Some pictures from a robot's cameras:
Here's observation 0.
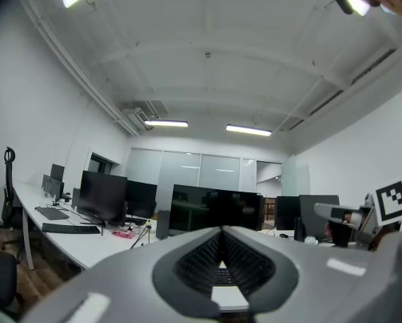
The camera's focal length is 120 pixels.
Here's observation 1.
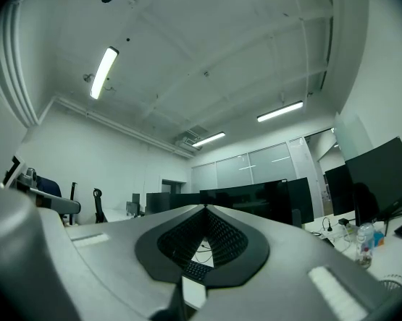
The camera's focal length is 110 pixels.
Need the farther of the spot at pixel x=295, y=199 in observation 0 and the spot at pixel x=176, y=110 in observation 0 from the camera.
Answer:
Farther: the spot at pixel x=176, y=110 in observation 0
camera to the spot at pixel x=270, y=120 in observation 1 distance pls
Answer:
About 2.84 meters.
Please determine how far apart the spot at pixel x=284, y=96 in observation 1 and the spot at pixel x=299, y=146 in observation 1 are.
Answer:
Straight line: 1.51 meters.
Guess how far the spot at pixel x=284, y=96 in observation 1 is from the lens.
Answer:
I'd estimate 2.37 meters.
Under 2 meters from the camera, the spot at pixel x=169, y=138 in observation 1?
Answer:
nope
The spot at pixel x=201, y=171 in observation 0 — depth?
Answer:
Around 3.37 meters.
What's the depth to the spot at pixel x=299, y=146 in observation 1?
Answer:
2.23 meters.
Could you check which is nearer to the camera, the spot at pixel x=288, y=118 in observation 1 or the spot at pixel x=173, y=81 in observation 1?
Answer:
The spot at pixel x=173, y=81 in observation 1 is closer to the camera.
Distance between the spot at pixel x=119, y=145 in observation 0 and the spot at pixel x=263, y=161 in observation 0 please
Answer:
Roughly 4.45 meters in a straight line.
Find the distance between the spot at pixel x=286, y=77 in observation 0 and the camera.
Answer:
Close to 1.88 meters.
